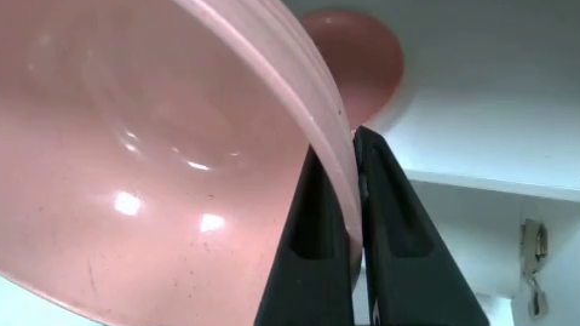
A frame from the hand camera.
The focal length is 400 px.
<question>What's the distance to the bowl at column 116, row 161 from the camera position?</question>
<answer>15.7cm</answer>
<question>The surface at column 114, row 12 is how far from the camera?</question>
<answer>12.2cm</answer>
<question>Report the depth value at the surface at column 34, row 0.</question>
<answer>11.6cm</answer>
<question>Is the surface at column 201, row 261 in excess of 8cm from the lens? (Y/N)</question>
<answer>Y</answer>
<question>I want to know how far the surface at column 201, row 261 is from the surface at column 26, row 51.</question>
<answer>9.1cm</answer>
